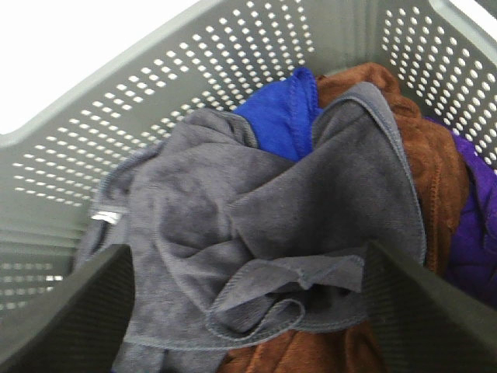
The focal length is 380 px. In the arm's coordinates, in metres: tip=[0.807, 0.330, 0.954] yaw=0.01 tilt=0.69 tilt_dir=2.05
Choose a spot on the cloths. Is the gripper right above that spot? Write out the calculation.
Cloths: pixel (272, 193)
Going straight down, the gripper lands at: (291, 268)
Error right in the image ≈ -0.024 m
Error up in the image ≈ 0.045 m
Image right, in the arm's axes = (cos(yaw), sin(yaw)) = (cos(0.01), sin(0.01)) = (1.000, 0.010)
Image up, in the arm's axes = (-sin(yaw), cos(yaw)) = (-0.010, 1.000)
Move = error right · image right + error up · image up = -0.024 · (1.000, 0.010) + 0.045 · (-0.010, 1.000) = (-0.024, 0.045) m
Target = tip + move = (0.807, 0.330) + (-0.024, 0.045) = (0.783, 0.375) m
Length of the move = √((-0.024)² + 0.045²) = 0.051 m
Lined up (within 0.02 m)? 0.051 ≥ 0.02, so no
